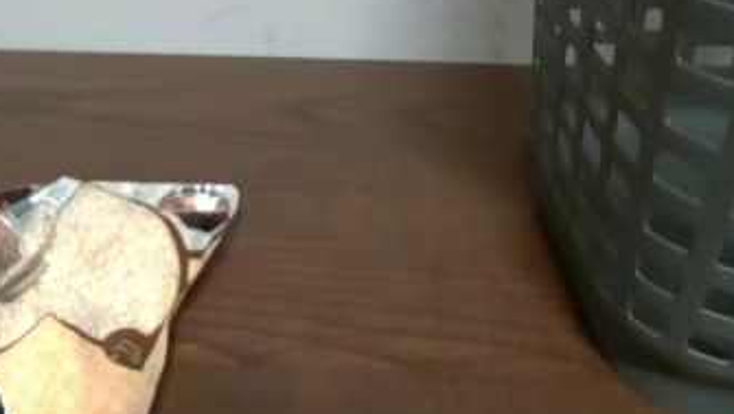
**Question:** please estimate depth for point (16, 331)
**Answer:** 11.9 in

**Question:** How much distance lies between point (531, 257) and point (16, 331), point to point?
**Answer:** 10.3 in

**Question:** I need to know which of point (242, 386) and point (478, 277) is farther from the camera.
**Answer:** point (478, 277)

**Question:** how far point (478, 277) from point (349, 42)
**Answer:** 11.4 in

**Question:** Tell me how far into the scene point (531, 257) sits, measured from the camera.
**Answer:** 15.7 in

